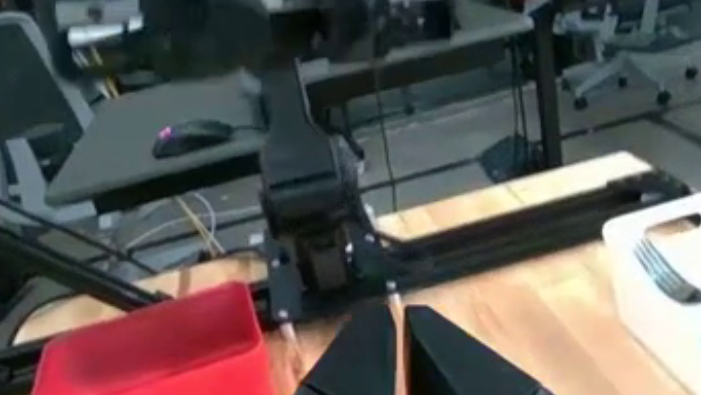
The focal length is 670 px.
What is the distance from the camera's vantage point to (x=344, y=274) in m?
0.659

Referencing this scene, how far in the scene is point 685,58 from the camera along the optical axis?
367.8 centimetres

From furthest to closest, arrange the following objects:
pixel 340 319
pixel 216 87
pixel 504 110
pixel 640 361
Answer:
pixel 504 110 > pixel 216 87 > pixel 340 319 > pixel 640 361

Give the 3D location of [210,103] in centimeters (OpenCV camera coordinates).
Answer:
(-26.5, -17.7, 126.6)

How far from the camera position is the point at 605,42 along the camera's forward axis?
3.539m

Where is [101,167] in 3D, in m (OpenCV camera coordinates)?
(-0.406, -0.049, 1.083)

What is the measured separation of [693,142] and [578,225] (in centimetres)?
254.9

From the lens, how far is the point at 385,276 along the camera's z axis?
0.663 metres

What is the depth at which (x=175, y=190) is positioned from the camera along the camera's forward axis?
1.032m

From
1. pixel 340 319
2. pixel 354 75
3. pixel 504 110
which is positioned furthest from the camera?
pixel 504 110

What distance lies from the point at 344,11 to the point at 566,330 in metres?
0.394

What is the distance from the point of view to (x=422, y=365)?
8.6 centimetres

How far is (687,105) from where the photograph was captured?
3304 millimetres

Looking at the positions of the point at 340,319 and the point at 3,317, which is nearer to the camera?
the point at 340,319

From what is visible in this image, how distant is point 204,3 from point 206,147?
795mm

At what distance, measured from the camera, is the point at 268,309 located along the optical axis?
0.664m

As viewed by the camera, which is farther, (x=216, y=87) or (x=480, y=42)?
(x=216, y=87)

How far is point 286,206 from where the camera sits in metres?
0.605

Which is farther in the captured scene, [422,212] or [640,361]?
[422,212]

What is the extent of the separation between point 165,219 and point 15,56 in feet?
4.157

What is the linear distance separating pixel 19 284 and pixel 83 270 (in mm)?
2530

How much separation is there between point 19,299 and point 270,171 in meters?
2.596

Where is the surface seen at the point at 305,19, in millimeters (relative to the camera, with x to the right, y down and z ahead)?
(-21, -83, 313)
